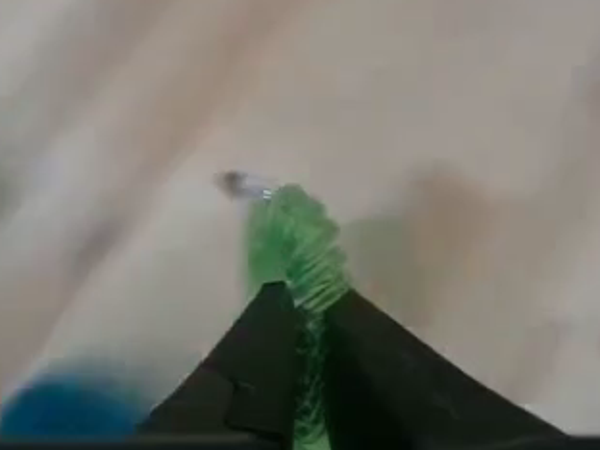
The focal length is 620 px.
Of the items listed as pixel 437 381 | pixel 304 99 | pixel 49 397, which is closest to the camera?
pixel 437 381

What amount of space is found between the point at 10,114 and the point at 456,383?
0.834ft

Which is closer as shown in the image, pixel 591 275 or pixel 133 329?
pixel 133 329

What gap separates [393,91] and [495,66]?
0.175ft

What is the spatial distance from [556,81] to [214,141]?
6.70 inches

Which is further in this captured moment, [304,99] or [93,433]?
[304,99]

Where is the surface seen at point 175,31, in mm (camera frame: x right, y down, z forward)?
(-58, -90, 283)

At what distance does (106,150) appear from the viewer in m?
0.273

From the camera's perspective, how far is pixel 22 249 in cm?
26.4

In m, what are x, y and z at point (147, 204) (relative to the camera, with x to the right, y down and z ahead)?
(-0.069, -0.009, 0.274)

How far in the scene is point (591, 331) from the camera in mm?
303

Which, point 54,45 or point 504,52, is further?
point 504,52

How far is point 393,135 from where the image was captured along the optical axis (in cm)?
29.5

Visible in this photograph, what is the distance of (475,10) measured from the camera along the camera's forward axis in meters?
0.308

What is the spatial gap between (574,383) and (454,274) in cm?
7.5

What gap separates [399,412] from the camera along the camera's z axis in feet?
0.211

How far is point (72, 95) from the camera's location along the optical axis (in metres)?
0.273

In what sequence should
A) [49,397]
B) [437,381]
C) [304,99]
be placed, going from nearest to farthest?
[437,381]
[49,397]
[304,99]

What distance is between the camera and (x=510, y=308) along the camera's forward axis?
0.297 m

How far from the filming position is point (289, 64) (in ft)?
0.953

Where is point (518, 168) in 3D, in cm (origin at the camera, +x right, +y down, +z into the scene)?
(10.3, -2.7, 30.4)

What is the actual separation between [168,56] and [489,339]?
0.197 m

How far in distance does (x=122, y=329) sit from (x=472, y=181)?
0.573 feet
